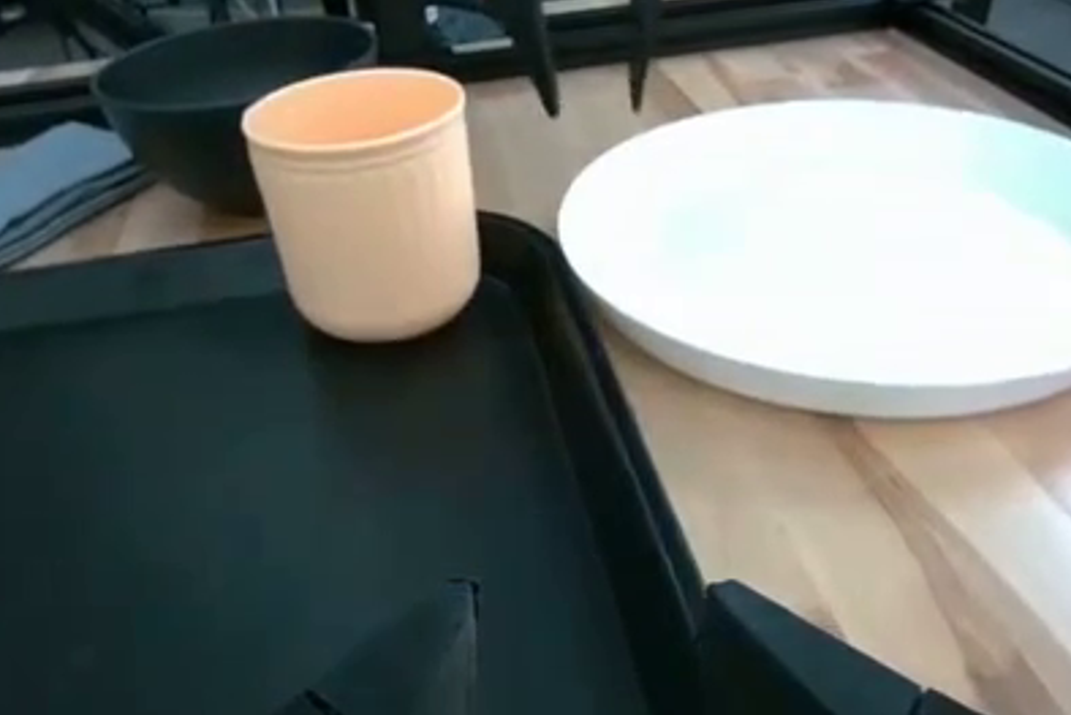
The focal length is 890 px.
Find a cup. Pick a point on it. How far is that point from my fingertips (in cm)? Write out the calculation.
Where the fingertips would meet: at (609, 629), depth ≈ 10.9 cm
Cup: at (360, 183), depth ≈ 32.0 cm
Ahead = object depth − fingertip depth = 32.0 − 10.9 = 21.1 cm
Right of the fingertips ≈ -7.0 cm
Down from the fingertips ≈ -12.5 cm
Total distance = √(ahead² + right² + down²) = √(21.1² + (-7.0)² + (-12.5)²) = 25.5 cm
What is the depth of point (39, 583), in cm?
29.0
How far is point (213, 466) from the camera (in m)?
0.327
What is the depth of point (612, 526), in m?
0.278
